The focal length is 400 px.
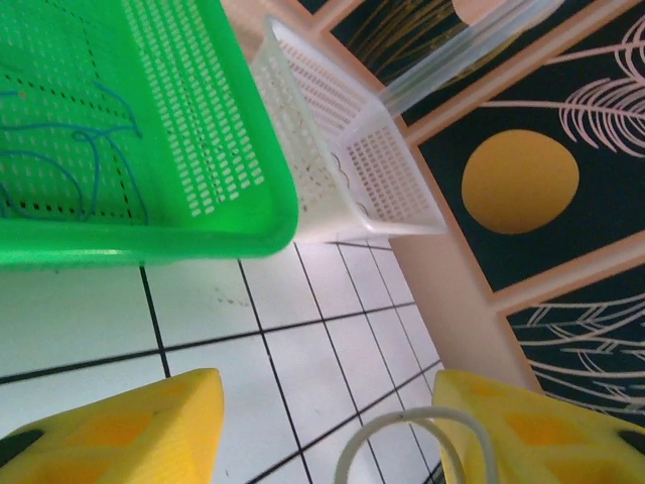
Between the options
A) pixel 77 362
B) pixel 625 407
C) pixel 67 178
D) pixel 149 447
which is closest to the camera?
pixel 149 447

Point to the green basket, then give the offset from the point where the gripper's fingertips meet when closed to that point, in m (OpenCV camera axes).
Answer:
[151,240], offset (-0.074, -0.036, 0.078)

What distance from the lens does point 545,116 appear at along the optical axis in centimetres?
65.3

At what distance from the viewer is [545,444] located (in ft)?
0.21

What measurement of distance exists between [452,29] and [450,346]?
1.805ft

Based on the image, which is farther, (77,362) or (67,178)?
(67,178)

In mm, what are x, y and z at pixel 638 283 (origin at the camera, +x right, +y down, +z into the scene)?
(464, 58, 575)

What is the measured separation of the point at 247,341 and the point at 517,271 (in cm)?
51.3

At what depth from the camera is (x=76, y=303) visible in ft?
0.76

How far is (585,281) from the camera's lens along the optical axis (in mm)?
610

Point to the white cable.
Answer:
(403, 414)

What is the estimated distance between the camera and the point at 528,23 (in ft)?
2.19

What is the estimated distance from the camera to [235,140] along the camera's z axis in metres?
0.31

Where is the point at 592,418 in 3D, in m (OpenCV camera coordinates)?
(0.047, 0.030, 0.068)

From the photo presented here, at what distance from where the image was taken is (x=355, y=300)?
0.51 metres

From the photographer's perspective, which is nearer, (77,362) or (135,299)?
(77,362)

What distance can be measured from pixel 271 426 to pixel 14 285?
196mm

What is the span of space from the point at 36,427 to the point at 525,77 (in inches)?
31.11

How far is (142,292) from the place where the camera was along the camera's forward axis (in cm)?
27.1
